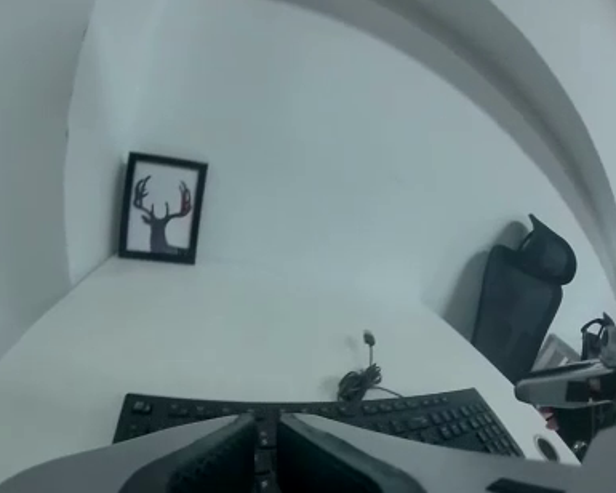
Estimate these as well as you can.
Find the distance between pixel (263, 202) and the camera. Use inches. 20
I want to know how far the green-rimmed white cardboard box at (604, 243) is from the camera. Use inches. not in view
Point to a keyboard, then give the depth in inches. (429, 421), 8 inches
